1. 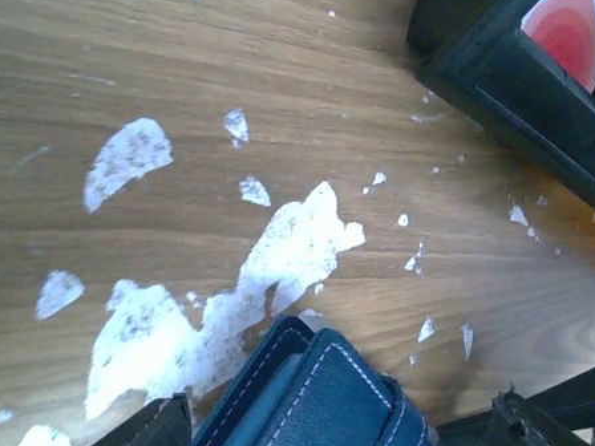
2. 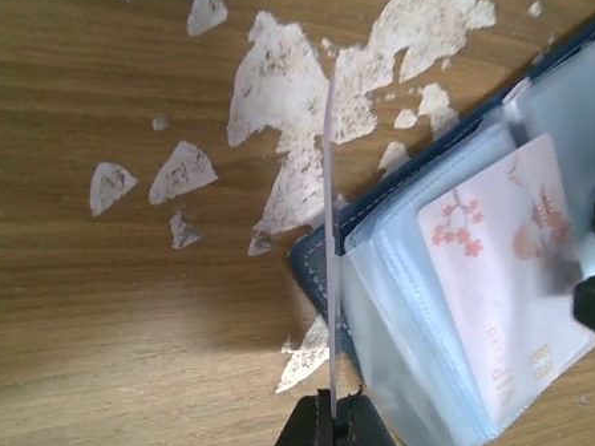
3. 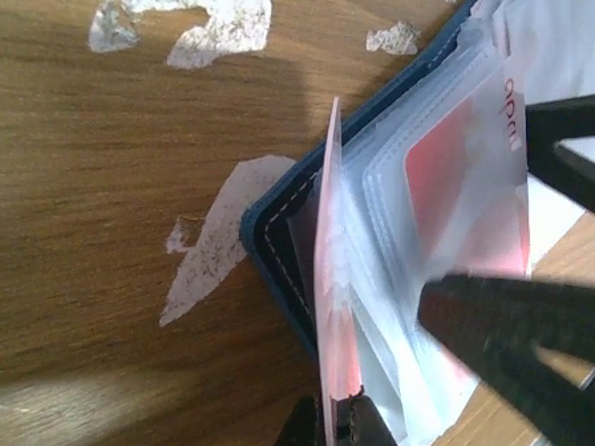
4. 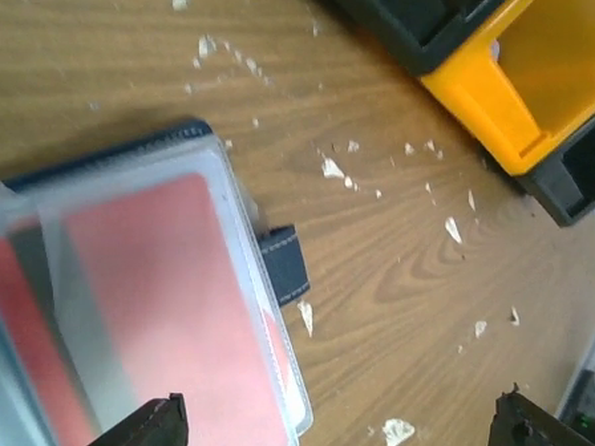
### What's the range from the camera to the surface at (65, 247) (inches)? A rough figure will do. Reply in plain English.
4 inches, roughly.

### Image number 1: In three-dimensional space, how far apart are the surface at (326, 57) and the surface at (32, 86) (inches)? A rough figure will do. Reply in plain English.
3 inches

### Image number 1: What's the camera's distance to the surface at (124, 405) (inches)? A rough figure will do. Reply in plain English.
I'd estimate 5 inches.

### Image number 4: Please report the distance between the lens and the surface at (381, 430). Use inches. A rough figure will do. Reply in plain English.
It's 9 inches away.

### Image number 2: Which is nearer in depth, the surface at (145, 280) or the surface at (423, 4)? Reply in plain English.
Pretty sure it's the surface at (145, 280).

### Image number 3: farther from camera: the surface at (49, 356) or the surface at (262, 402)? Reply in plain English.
the surface at (262, 402)

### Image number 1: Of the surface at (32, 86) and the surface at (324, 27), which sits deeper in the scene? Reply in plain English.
The farther one is the surface at (324, 27).

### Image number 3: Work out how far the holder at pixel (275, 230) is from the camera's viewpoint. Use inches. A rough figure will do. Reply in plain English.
About 4 inches from the camera.

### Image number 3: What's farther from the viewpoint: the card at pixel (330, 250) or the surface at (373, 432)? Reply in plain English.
My answer is the card at pixel (330, 250).

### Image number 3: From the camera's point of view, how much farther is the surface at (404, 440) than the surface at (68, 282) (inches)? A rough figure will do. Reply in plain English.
Looks like 2 inches.

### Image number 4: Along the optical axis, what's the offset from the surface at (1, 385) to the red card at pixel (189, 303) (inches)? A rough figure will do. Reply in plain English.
The red card at pixel (189, 303) is 1 inch farther back.

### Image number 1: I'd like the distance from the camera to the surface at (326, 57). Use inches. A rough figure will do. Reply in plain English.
It's about 6 inches away.

